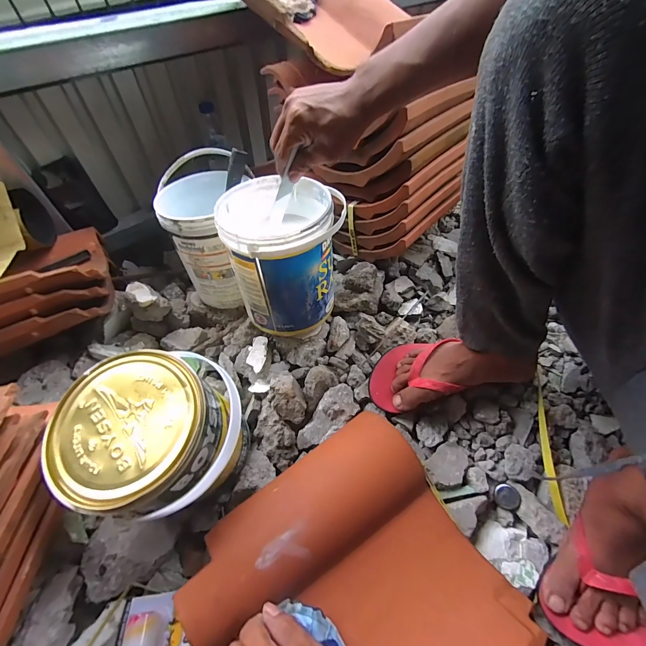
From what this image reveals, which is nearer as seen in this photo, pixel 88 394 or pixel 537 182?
pixel 537 182

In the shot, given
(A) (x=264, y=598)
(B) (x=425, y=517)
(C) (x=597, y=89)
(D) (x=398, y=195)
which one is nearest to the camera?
(C) (x=597, y=89)

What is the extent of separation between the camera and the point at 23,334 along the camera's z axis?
489 millimetres

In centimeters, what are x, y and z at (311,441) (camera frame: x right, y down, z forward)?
(-1.9, 19.6, 52.7)

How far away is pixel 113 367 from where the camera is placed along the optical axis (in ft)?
1.173

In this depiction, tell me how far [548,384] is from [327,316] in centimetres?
39.2

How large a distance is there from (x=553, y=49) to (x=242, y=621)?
0.541 metres

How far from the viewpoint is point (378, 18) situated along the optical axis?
57.1 cm

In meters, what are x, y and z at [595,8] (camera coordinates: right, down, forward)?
(0.151, -0.174, 0.177)

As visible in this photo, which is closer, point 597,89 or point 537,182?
point 597,89

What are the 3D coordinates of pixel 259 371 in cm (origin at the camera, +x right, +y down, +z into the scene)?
(-10.6, 8.2, 53.8)

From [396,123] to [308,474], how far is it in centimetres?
48.9

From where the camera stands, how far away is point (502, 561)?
1.427 ft

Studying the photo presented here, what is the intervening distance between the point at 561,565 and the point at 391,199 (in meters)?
0.557

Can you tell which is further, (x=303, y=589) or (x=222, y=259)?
(x=222, y=259)

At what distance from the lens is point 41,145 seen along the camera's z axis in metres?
0.616

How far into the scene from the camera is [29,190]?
598 millimetres

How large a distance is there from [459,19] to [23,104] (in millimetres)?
718

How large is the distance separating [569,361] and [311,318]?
0.450 metres

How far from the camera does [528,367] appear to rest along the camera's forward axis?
1.600 ft

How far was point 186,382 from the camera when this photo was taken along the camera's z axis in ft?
1.162

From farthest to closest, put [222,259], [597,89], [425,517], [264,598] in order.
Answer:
[222,259], [425,517], [264,598], [597,89]

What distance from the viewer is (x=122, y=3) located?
63.97 inches
